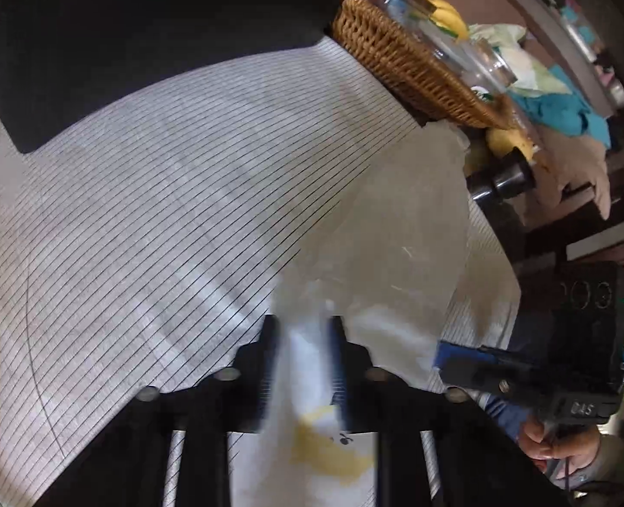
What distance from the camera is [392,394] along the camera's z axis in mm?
72

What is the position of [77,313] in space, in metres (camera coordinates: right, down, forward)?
(-0.113, 0.029, 0.089)

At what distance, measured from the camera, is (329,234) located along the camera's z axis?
0.526 ft

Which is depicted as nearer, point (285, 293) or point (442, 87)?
point (285, 293)

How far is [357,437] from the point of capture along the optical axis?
5.11 inches

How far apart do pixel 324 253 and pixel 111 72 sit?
0.583 feet

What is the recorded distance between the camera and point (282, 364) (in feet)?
0.422

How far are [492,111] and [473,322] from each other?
9.22 inches

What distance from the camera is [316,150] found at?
175 mm

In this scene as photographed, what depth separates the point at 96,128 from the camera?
112 mm

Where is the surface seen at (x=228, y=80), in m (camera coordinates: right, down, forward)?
(-0.061, -0.129, 0.161)

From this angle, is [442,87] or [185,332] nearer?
[185,332]

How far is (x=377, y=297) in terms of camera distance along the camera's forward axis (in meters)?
0.161

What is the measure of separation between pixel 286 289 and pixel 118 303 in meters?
0.088

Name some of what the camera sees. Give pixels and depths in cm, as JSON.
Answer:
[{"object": "woven wicker basket", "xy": [409, 64], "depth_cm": 19.9}]

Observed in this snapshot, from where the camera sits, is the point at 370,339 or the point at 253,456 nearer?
the point at 253,456

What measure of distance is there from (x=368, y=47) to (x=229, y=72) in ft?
0.476

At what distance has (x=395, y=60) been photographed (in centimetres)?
20.3
